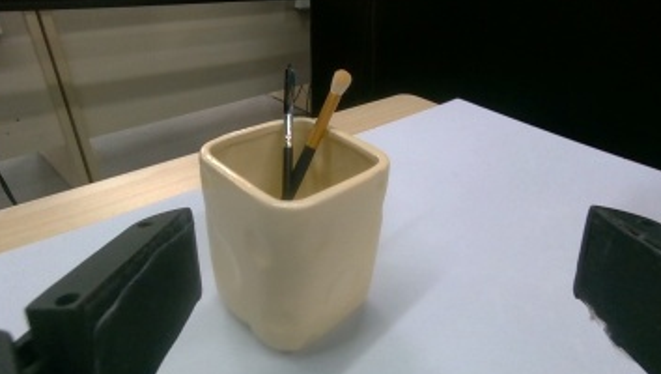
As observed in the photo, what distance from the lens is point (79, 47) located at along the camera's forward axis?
1204 mm

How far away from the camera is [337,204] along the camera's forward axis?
0.19 m

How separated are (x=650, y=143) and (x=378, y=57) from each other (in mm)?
895

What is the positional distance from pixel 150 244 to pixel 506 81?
113.1 cm

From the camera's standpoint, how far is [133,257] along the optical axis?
2.78 inches

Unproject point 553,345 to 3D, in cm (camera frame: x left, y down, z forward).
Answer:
(-14.5, 10.3, 25.3)

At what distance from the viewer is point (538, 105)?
991mm

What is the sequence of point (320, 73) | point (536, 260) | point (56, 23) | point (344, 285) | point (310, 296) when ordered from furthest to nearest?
1. point (320, 73)
2. point (56, 23)
3. point (536, 260)
4. point (344, 285)
5. point (310, 296)

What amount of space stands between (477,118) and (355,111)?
0.18 meters

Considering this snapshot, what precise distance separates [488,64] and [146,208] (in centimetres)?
100.0

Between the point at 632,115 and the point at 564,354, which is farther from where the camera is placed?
the point at 632,115

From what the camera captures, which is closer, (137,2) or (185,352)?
(185,352)

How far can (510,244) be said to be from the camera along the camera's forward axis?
34.0 cm

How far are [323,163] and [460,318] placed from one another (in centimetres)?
13.9

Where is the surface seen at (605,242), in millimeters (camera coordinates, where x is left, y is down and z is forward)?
(-57, 11, 81)

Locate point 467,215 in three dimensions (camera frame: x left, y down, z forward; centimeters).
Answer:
(-12.8, 2.7, 37.2)

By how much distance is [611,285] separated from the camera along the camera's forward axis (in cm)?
7.9

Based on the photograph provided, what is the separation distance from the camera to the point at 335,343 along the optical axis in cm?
24.7

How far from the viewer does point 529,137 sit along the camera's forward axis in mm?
531

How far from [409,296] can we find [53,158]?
153.4 centimetres

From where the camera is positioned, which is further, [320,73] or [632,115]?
[320,73]

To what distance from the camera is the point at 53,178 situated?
1446 millimetres

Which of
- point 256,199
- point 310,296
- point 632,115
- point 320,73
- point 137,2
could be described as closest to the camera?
point 256,199
